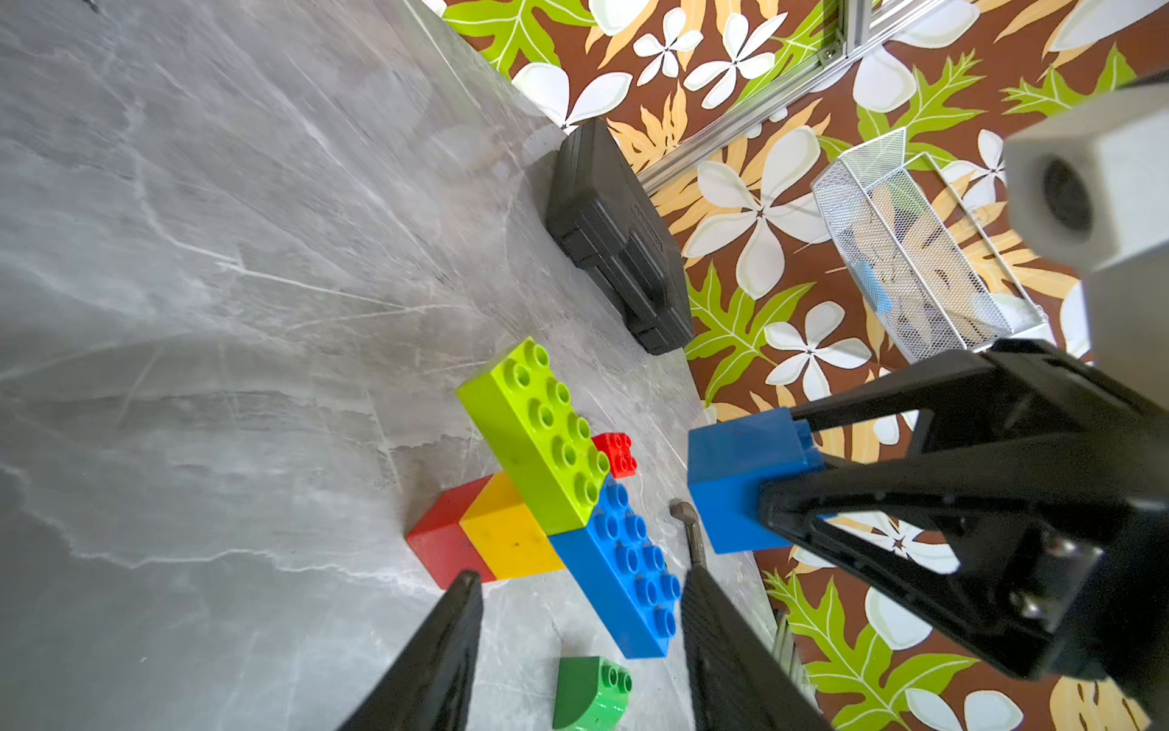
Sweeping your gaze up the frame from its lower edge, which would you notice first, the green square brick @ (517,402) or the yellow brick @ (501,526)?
the yellow brick
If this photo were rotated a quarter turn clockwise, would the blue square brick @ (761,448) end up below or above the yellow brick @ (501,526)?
below
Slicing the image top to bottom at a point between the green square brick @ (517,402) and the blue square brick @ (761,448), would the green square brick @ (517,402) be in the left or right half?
left
